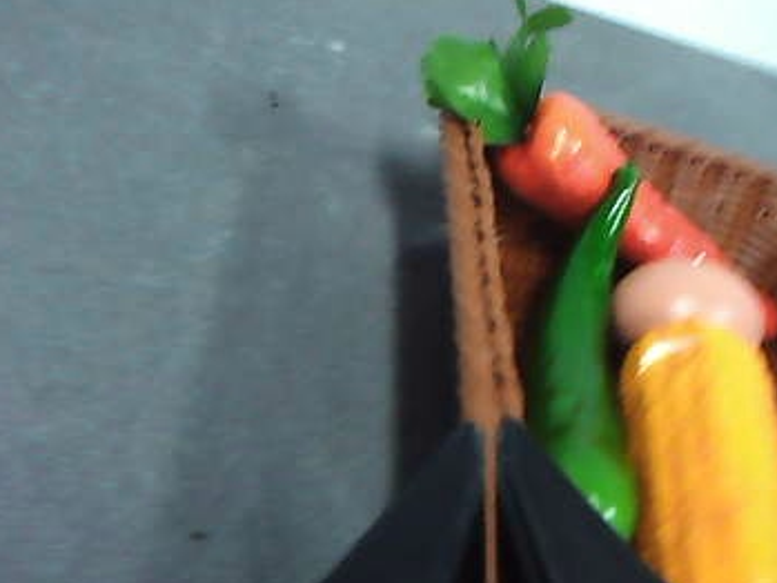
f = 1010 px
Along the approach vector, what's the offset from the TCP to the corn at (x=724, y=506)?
114 mm

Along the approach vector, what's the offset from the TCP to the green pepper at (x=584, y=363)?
169 mm

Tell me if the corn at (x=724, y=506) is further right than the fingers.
yes

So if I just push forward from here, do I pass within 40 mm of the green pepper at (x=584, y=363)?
no

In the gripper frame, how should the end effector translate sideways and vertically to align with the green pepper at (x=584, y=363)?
right by 28 mm, then down by 83 mm

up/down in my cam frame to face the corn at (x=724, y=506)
down

